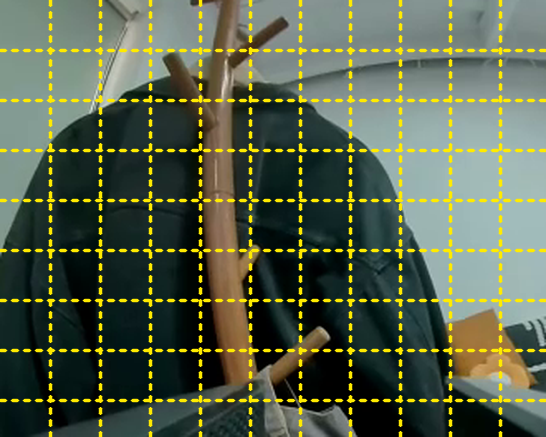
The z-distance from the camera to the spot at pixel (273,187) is thirty-five centimetres.
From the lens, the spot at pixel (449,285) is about one hundred twenty-nine centimetres away.
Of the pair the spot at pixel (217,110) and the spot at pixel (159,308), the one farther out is the spot at pixel (217,110).
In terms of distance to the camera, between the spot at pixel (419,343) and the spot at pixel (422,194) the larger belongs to the spot at pixel (422,194).
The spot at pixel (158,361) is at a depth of twenty-two centimetres.
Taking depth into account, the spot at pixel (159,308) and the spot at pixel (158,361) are five centimetres apart.
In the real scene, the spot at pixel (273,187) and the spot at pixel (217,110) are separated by twelve centimetres, point to point.
